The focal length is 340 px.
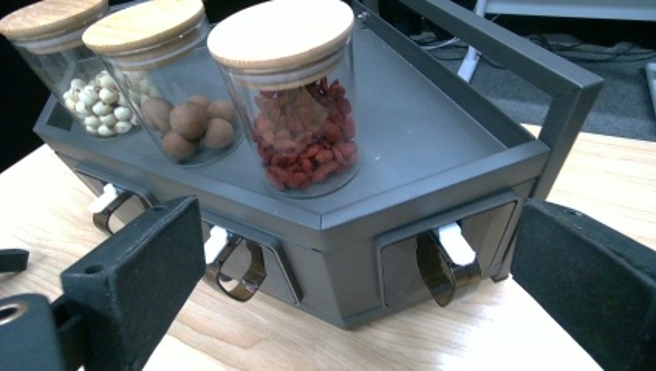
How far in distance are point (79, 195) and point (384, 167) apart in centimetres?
40.1

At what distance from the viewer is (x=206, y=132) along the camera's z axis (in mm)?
216

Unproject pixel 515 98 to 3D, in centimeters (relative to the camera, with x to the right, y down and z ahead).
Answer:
(80.4, -37.2, 142.6)

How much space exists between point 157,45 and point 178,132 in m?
0.055

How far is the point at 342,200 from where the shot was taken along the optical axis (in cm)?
19.0

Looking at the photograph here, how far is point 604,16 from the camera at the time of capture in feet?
4.474

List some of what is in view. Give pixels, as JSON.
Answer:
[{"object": "dark grey rack", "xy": [432, 166]}]

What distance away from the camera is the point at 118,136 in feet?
0.866

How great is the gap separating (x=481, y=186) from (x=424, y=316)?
13.3 cm

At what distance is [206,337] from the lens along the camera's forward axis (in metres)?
0.270

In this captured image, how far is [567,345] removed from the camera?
231mm

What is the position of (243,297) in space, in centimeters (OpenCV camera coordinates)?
(-5.8, 7.9, 23.5)

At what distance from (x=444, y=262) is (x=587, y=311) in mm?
117

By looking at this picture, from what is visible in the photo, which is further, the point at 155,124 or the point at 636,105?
the point at 636,105

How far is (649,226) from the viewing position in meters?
0.284

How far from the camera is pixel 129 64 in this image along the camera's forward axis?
0.174 metres

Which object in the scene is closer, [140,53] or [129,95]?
[140,53]

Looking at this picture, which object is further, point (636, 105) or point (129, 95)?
point (636, 105)
